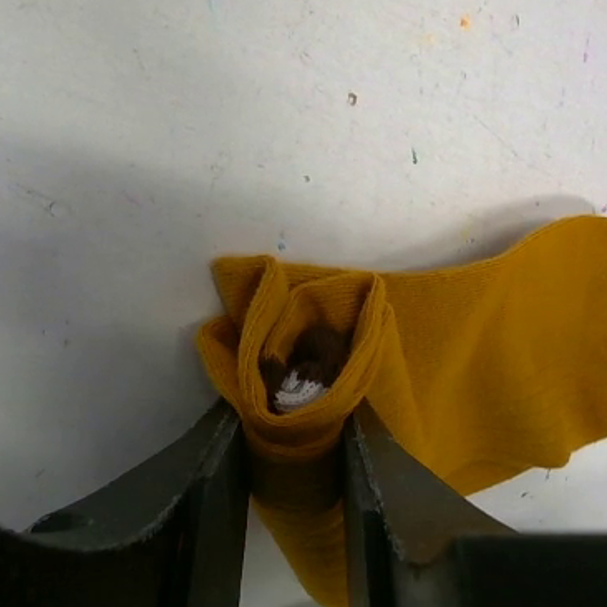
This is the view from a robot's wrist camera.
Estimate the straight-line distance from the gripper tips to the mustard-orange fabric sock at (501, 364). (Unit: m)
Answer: 0.075 m
